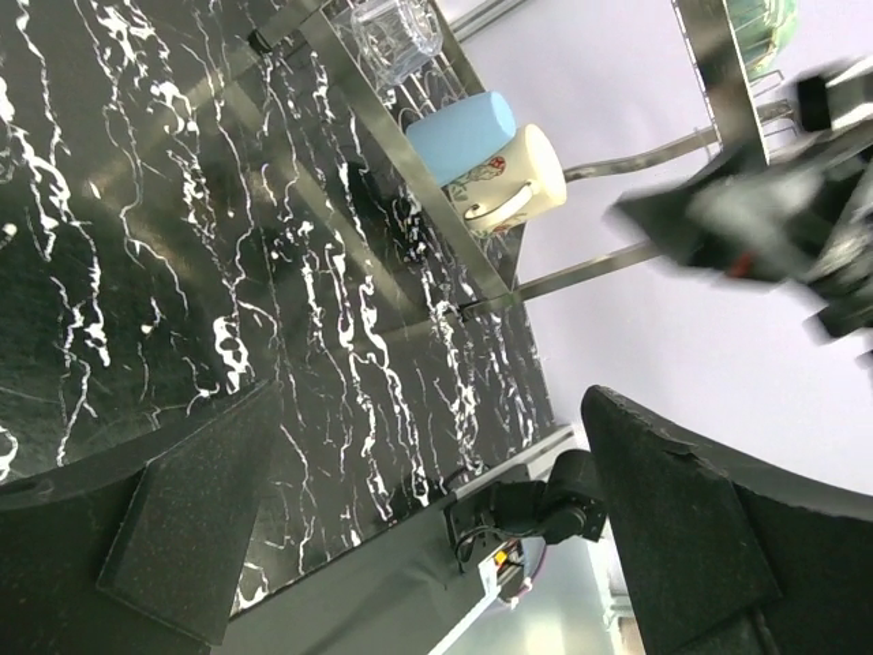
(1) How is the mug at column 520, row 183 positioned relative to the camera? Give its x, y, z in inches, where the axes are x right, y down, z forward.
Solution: (3.6, -6.6, 23.4)
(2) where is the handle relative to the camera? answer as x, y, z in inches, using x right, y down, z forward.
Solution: (2.1, -4.8, 23.2)
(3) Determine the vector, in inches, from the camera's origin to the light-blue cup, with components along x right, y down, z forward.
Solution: (0.7, -8.1, 22.0)
